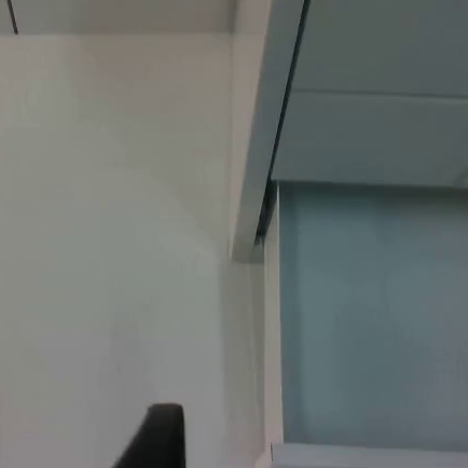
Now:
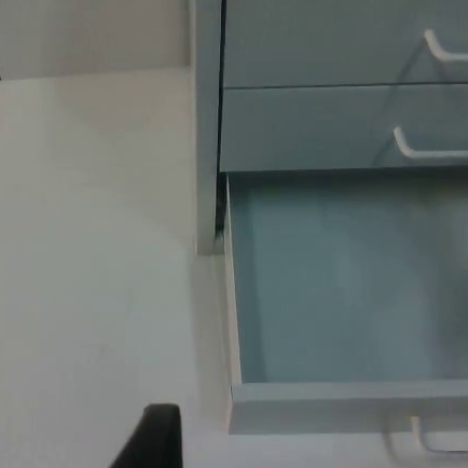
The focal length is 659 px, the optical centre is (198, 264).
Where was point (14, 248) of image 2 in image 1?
[27, 237]
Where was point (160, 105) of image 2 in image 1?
[198, 76]
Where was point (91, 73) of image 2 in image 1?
[122, 32]
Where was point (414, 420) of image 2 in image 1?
out of view
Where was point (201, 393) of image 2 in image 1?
[229, 428]
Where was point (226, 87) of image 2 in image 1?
[295, 89]
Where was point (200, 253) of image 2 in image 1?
[235, 259]
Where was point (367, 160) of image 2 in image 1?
[445, 178]
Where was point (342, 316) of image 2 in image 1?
[393, 350]
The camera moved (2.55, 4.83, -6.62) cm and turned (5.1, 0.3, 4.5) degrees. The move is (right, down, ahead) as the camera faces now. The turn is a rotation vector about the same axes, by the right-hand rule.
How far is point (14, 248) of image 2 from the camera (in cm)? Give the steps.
Match in image 1: (27, 237)
Lens distortion: small
Corrected for the turn = (27, 237) rotated by (-5.1, -0.3, -4.5) degrees = (24, 309)
Shift in y = 309 - 248 = 61 px
Pixels from centre = 309 - 264 = 45 px
Depth = (focal length * move down - pixels from centre * move ahead) / shift = (659 * 4.83 - 45 * (-6.62)) / 61 = (3182.97 - (-297.9)) / 61 = 3480.87 / 61 = 57.1 cm
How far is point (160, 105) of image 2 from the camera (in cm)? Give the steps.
Match in image 1: (198, 76)
Lens distortion: small
Corrected for the turn = (198, 76) rotated by (-5.1, -0.3, -4.5) degrees = (182, 139)
Shift in y = 139 - 105 = 34 px
Pixels from centre = 139 - 264 = -125 px
Depth = (focal length * move down - pixels from centre * move ahead) / shift = (659 * 4.83 - (-125) * (-6.62)) / 34 = (3182.97 - 827.5) / 34 = 2355.47 / 34 = 69.3 cm
